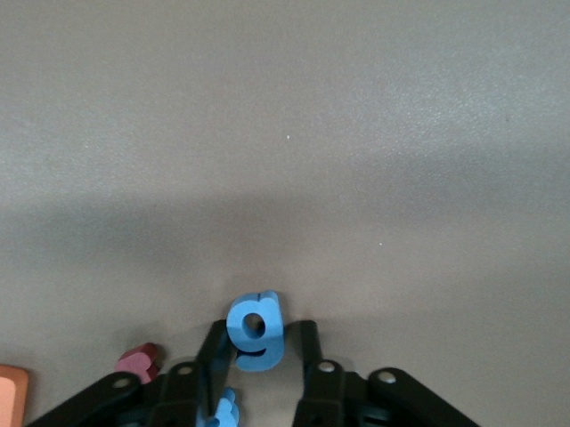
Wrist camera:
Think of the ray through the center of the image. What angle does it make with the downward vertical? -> 6 degrees
